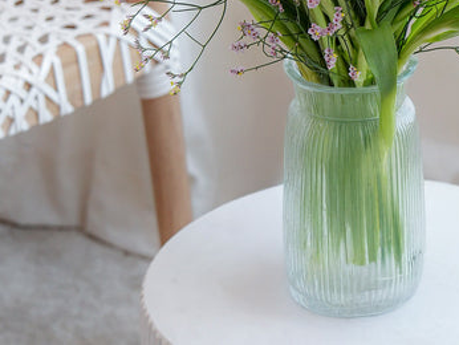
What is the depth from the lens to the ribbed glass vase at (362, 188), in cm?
163.6
